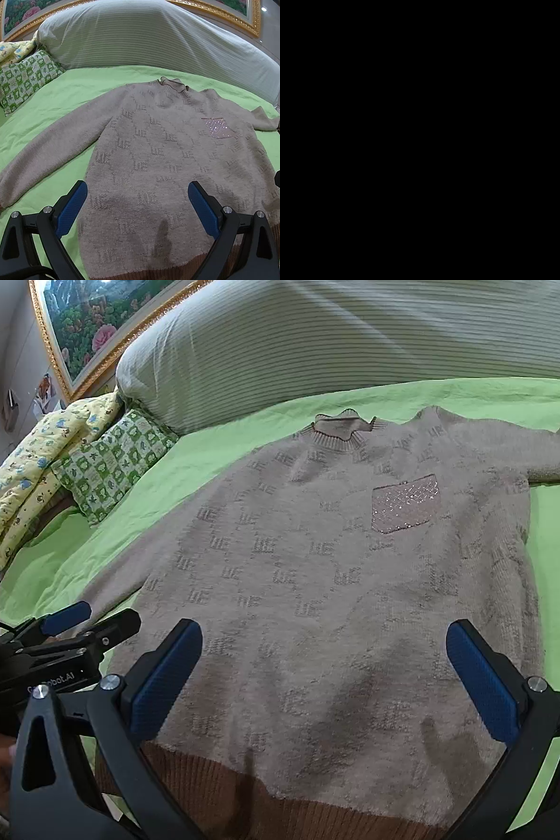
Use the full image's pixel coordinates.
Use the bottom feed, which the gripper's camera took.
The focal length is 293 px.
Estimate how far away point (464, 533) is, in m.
0.23
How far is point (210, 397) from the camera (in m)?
0.56
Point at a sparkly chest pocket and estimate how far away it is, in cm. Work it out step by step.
Location: (405, 502)
Edge pixels: (372, 513), (440, 496)
Apparent size = sqrt((440 - 372)^2 + (513 - 496)^2) = 70 px
Physical size: about 7.7 cm
Distance from the camera = focal length * physical size / apparent size = 293 * 7.7 / 70 = 32.2 cm
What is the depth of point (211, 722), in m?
0.16
